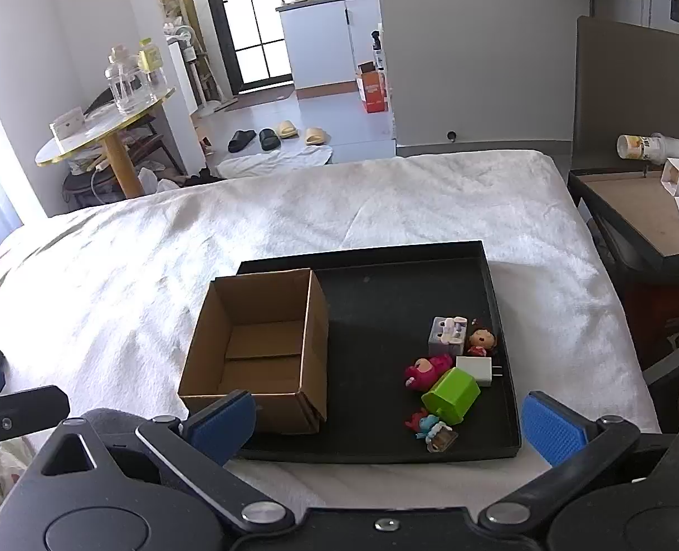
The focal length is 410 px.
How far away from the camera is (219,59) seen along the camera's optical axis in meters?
3.086

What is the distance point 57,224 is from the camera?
3.809ft

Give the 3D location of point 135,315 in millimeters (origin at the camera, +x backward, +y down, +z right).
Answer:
(-723, 71, -390)

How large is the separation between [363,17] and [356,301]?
8.282 ft

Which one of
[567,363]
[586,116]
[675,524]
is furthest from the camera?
[586,116]

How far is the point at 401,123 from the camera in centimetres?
179.1

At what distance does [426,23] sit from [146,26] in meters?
1.294

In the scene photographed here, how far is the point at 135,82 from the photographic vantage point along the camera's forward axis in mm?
1054

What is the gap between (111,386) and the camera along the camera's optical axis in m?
0.606

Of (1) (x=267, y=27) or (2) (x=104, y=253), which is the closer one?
(2) (x=104, y=253)

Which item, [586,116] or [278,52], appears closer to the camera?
[586,116]

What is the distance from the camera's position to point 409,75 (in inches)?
63.82

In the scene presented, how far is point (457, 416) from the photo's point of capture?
42.6 cm

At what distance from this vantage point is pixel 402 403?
1.591ft

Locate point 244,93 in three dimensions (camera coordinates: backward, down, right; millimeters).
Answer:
(-3337, -1588, -863)

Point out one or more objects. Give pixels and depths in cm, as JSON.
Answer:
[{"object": "empty open cardboard box", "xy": [259, 349], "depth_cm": 57.5}, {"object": "dark side table", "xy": [631, 216], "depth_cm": 61.8}, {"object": "green block", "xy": [450, 394], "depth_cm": 43.3}, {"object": "red-haired doll", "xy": [480, 342], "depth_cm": 49.9}, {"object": "black tray", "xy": [408, 283], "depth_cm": 63.1}, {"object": "white charger", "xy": [474, 370], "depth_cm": 47.9}]

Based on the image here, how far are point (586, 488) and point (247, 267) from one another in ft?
2.209

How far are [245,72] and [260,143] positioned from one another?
1366 millimetres
